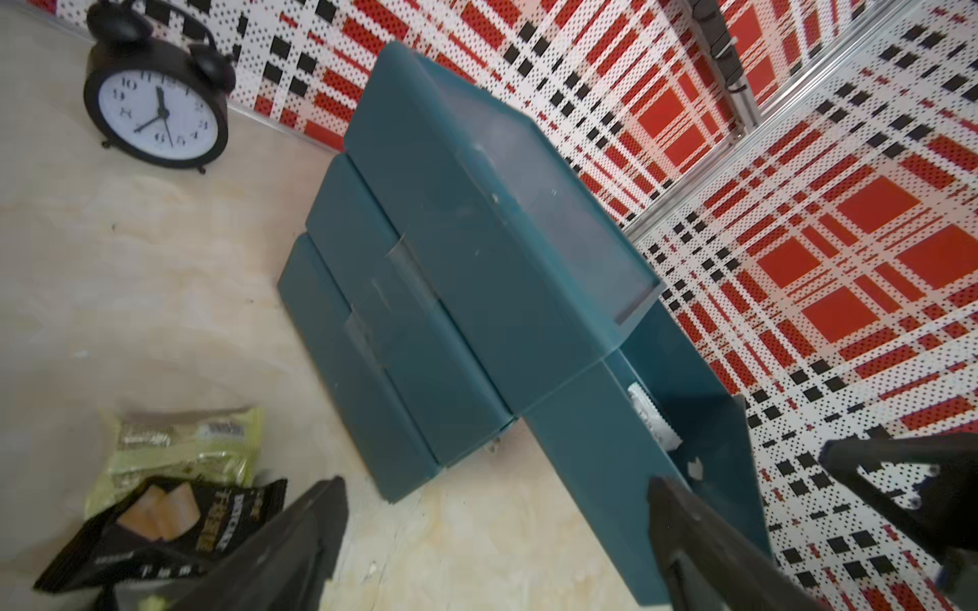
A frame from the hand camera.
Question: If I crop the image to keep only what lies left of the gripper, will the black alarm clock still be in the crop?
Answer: yes

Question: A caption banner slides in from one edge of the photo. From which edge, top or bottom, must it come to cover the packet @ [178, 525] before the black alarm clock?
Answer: bottom

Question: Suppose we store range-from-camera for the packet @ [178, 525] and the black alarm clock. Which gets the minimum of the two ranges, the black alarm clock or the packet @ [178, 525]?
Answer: the packet

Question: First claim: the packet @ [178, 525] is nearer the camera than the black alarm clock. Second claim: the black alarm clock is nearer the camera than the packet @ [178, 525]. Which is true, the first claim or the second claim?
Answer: the first claim

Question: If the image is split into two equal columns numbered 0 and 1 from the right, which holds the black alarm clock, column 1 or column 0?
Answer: column 1

